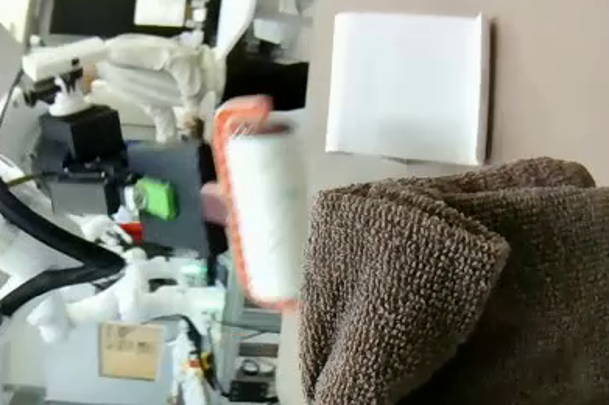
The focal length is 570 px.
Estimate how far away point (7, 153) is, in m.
0.44
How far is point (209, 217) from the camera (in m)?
0.35
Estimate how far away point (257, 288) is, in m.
0.32
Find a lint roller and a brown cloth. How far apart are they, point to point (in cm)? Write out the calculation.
Lint roller: at (257, 153), depth ~ 28.7 cm
Brown cloth: at (514, 313), depth ~ 11.9 cm
Offset across the image ~ 8.7 cm
Depth offset = 28.7 - 11.9 = 16.8 cm
Distance = sqrt(offset across the image**2 + depth offset**2) = sqrt(8.7**2 + 16.8**2) = 18.9 cm
